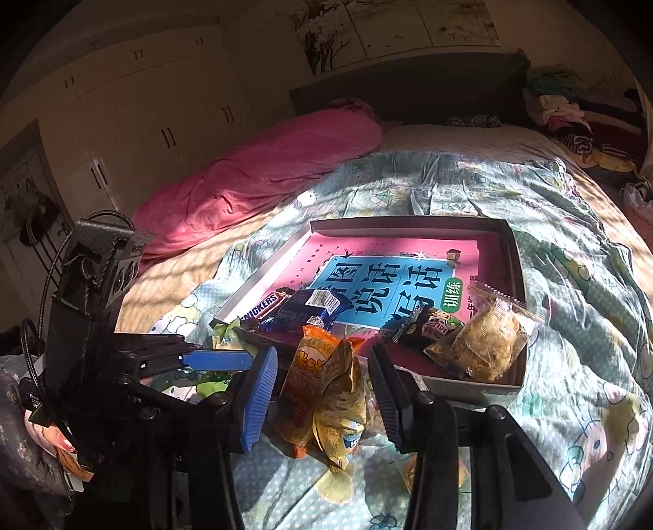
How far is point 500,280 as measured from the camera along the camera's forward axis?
0.211m

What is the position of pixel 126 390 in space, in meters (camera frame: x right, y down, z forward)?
(-0.109, 0.058, 0.098)

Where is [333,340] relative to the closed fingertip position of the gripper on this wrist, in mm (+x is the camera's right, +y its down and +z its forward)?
(5, -1, 29)

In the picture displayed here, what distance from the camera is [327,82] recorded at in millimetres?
1771

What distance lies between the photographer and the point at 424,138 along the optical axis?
0.998 metres

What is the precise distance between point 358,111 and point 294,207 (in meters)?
0.888

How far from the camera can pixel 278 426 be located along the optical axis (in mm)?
170

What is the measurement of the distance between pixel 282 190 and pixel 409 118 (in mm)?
1588

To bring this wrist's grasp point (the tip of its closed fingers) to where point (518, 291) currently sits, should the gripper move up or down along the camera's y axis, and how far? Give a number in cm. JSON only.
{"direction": "up", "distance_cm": 3.1}

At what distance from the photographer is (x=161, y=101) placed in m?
1.551

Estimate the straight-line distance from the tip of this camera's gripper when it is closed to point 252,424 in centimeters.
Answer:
6.2

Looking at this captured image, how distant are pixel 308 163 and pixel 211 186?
326mm

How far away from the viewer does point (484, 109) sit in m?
1.176

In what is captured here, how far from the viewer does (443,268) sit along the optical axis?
0.855 ft

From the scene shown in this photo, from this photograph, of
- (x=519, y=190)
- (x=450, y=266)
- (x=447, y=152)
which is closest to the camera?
(x=450, y=266)

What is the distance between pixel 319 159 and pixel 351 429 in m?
0.841

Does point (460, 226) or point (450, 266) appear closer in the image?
point (450, 266)

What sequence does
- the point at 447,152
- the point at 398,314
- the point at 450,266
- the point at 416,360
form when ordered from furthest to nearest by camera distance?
the point at 447,152, the point at 450,266, the point at 398,314, the point at 416,360

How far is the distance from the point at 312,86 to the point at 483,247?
98.05 inches

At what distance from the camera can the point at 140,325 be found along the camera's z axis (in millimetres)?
380

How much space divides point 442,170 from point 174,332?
61.2 cm

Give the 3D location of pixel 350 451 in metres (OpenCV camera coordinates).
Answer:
(0.018, 0.113, 0.144)

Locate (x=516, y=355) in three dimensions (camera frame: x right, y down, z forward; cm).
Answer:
(12.4, 4.5, 12.2)

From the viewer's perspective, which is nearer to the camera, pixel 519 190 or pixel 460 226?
pixel 460 226

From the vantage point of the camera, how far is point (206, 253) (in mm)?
557

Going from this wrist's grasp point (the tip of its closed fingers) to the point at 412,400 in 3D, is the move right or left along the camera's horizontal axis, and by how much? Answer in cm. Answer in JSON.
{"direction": "right", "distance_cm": 2.9}

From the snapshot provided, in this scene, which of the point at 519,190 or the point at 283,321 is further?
the point at 519,190
